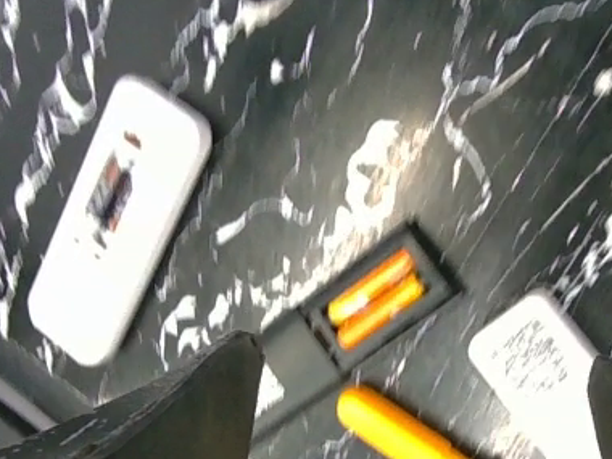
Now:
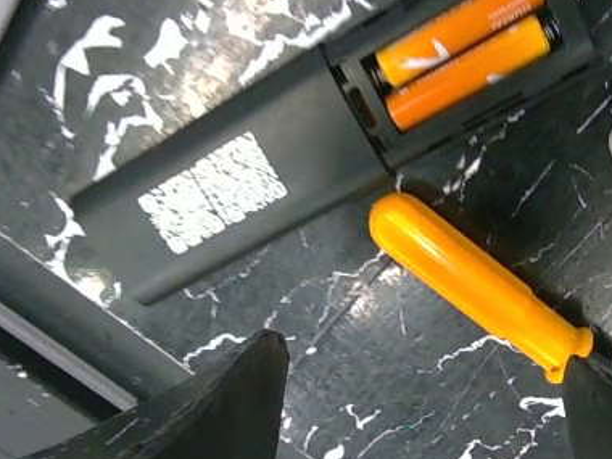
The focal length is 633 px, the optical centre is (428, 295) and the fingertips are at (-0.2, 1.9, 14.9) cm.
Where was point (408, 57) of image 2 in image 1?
[346, 304]
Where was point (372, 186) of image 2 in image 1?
[337, 383]
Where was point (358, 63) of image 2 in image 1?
[318, 311]
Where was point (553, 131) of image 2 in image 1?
[446, 337]
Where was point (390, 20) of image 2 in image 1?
[333, 288]
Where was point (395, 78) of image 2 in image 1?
[340, 317]
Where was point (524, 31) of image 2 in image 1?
[408, 283]
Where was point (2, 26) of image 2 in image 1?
[134, 310]
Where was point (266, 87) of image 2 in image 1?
[269, 333]
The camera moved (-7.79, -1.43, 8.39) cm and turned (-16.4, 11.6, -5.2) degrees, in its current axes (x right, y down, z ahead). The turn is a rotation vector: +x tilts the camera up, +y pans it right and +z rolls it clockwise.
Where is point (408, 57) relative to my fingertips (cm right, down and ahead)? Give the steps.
In image 1: (346, 304)
Lens distortion: small
Without the rotation = (346, 304) rotated by (16.4, -11.6, 5.2) degrees = (211, 99)
Shift in x = 211 - 408 = -197 px
Pixels from centre = 211 - 428 = -217 px
Depth = (focal length * move right - pixels from centre * move ahead) / shift = (633 * (-7.79) - (-217) * 8.39) / (-197) = (-4931.07 - (-1820.63)) / (-197) = -3110.44 / (-197) = 15.8 cm
Right of the camera = (x - centre x) * depth / focal length = (408 - 428) * 15.8 / 633 = -0.5 cm
Down from the camera = (y - centre y) * depth / focal length = (57 - 295) * 15.8 / 633 = -5.9 cm
From the fingertips = (right, down, depth) - fingertips = (-0.5, -5.9, 15.8) - (-0.2, 1.9, 14.9) = (-0.3, -7.8, 0.9) cm
Between the fingers? no
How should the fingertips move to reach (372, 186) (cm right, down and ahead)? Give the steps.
In image 1: (337, 383)
Lens distortion: small
Without the rotation = (337, 383) rotated by (16.4, -11.6, 5.2) degrees = (199, 185)
Shift in x = 199 - 372 = -173 px
Pixels from centre = 199 - 428 = -229 px
Depth = (focal length * move right - pixels from centre * move ahead) / shift = (633 * (-7.79) - (-229) * 8.39) / (-173) = (-4931.07 - (-1921.31)) / (-173) = -3009.76 / (-173) = 17.4 cm
Right of the camera = (x - centre x) * depth / focal length = (372 - 428) * 17.4 / 633 = -1.5 cm
Down from the camera = (y - centre y) * depth / focal length = (186 - 295) * 17.4 / 633 = -3.0 cm
From the fingertips = (right, down, depth) - fingertips = (-1.5, -3.0, 17.4) - (-0.2, 1.9, 14.9) = (-1.3, -4.9, 2.5) cm
Between the fingers? no
